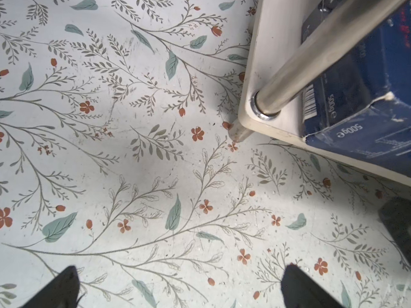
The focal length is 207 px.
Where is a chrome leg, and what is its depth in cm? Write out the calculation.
Location: (316, 61)
Edges: (327, 15), (353, 46)
Size in pixels = √((353 - 327)² + (46 - 15)²) = 40 px
True size ≈ 2.3 cm
Depth = focal length × true size / size in pixels = 207 × 2.3 / 40 = 11.9 cm
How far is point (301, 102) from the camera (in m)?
0.202
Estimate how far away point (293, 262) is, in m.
0.226
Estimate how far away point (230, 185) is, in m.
0.236
